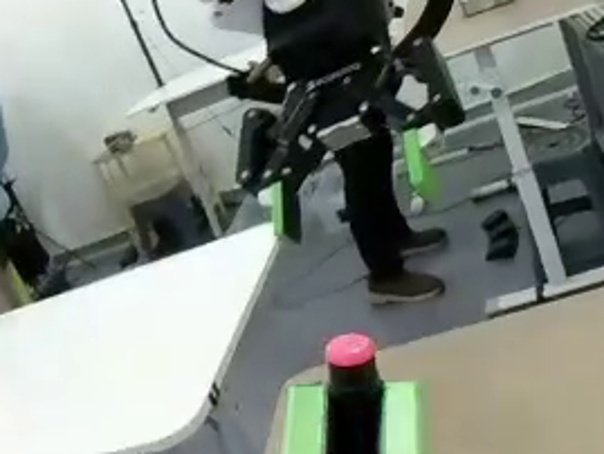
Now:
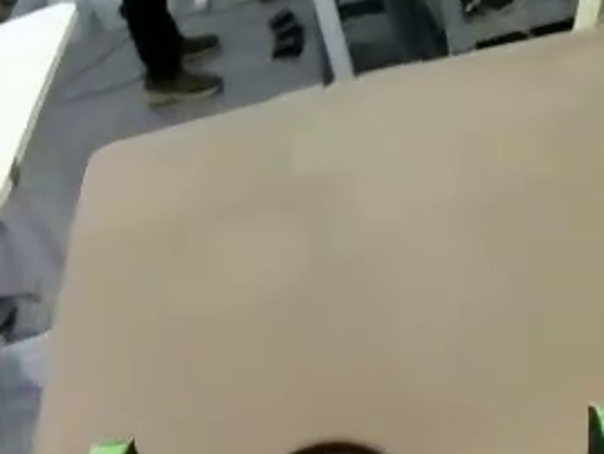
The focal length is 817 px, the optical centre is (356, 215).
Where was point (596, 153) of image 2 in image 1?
out of view
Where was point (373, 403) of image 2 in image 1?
out of view
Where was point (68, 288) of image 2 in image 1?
out of view
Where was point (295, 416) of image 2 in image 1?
out of view
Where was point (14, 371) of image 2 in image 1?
out of view
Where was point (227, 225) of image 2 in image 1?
out of view
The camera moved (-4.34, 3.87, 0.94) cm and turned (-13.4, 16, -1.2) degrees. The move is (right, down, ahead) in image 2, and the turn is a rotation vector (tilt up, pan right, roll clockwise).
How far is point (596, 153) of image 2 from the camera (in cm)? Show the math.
In image 1: out of view, so can't triangulate
Depth ≈ 70.7 cm
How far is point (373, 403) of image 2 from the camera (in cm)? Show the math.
In image 1: out of view, so can't triangulate
Depth ≈ 55.0 cm
